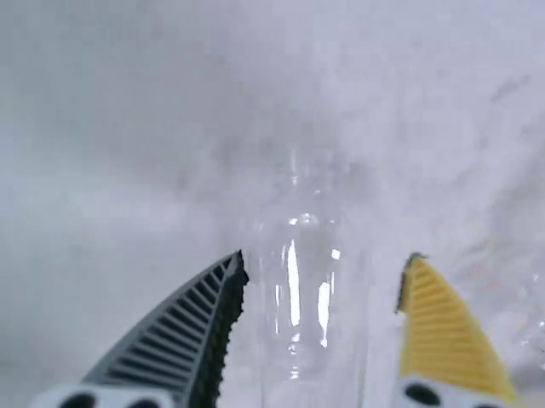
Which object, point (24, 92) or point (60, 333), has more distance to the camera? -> Point (60, 333)
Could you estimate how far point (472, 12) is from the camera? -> Approximately 5.3 inches
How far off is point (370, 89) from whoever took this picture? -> Approximately 5.5 inches
